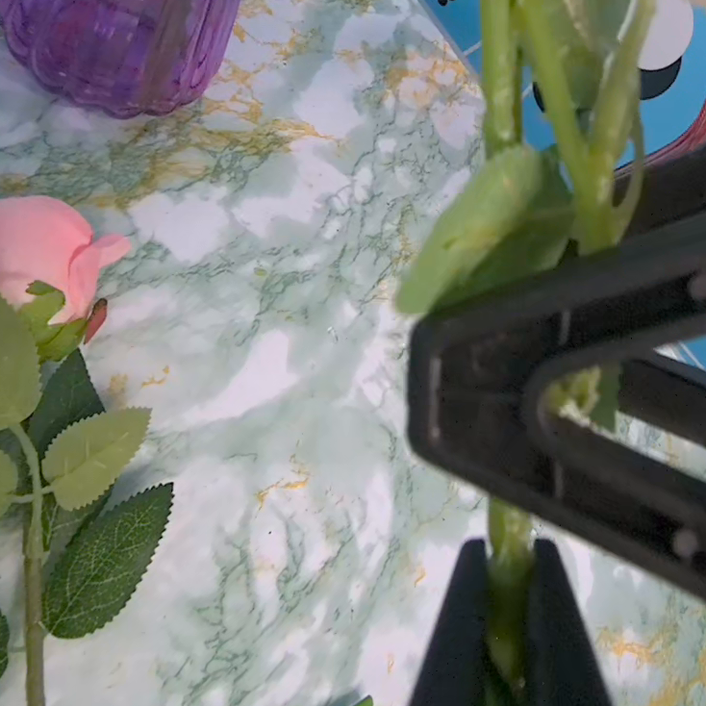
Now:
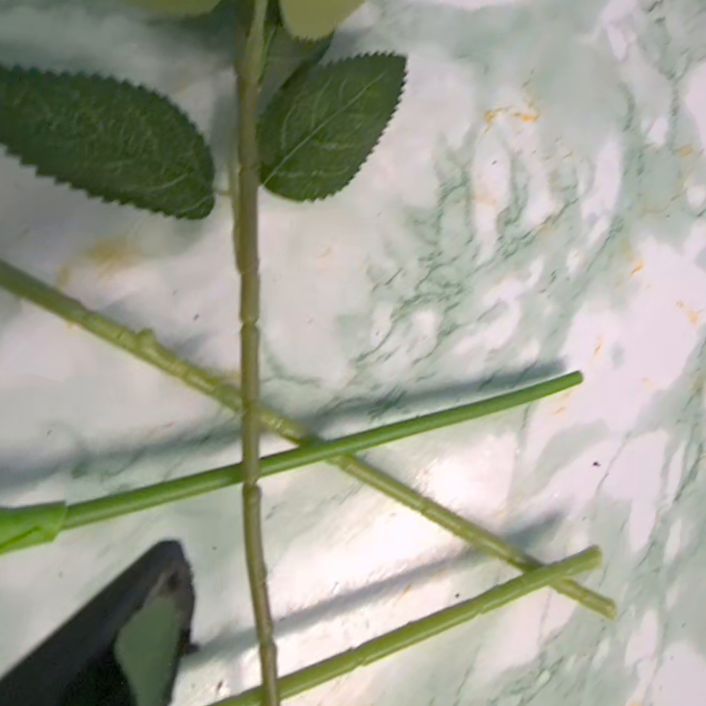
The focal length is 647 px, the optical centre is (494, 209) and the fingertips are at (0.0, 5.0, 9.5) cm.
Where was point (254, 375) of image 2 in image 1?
out of view
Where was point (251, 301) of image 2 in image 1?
out of view
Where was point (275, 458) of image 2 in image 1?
out of view
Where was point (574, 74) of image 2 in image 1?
[337, 432]
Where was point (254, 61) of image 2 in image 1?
[35, 542]
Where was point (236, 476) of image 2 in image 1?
out of view
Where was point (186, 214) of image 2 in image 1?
out of view
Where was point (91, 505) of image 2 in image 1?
out of view
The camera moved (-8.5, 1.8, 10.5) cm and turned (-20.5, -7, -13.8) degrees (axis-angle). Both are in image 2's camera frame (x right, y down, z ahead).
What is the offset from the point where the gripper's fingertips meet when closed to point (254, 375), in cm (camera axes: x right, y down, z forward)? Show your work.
In image 1: out of view, so can't triangulate
Estimated depth: about 17.2 cm
Right of the camera: about -6.4 cm
Down from the camera: about 4.2 cm
From the fingertips = (right, down, depth) - fingertips = (-6.4, 4.2, 17.2) - (0.0, 5.0, 9.5) = (-6.4, -0.8, 7.7) cm
Between the fingers? no
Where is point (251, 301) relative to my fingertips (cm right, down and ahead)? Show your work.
In image 1: out of view, so can't triangulate
Estimated depth: about 16.2 cm
Right of the camera = (x - centre x) * depth / focal length = (251 - 494) * 16.2 / 647 = -6.1 cm
Down from the camera = (y - centre y) * depth / focal length = (301 - 209) * 16.2 / 647 = 2.3 cm
From the fingertips = (right, down, depth) - fingertips = (-6.1, 2.3, 16.2) - (0.0, 5.0, 9.5) = (-6.1, -2.7, 6.7) cm
Between the fingers? no
